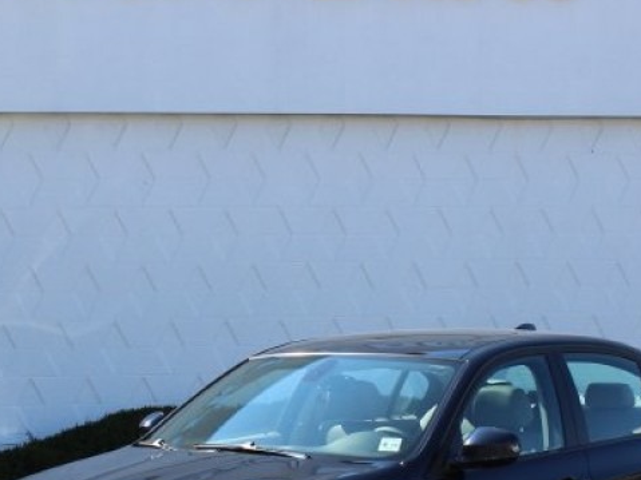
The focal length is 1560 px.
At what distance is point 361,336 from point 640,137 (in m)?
7.03

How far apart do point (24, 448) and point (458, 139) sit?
4660 millimetres

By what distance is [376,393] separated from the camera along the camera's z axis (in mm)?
6947

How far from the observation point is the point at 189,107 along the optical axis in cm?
1339

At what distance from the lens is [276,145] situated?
13.6m

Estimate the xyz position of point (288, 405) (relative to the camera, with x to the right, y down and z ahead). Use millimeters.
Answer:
(-146, 755, 7094)

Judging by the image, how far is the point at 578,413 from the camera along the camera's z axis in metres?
7.33

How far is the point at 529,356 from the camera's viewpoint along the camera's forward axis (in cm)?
728

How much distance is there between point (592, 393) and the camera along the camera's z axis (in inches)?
295

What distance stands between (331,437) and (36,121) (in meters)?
7.25

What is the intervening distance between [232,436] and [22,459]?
17.9 ft

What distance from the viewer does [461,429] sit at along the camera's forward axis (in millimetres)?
6719

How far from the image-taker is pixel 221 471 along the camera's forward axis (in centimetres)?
647

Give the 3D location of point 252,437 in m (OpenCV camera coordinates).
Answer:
(-0.31, 0.89, 6.97)

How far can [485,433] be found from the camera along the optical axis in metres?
6.52

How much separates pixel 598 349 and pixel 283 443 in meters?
1.78

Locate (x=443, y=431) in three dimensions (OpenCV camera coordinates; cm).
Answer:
(52, 81, 662)

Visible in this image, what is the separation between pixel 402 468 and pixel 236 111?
7.44 meters
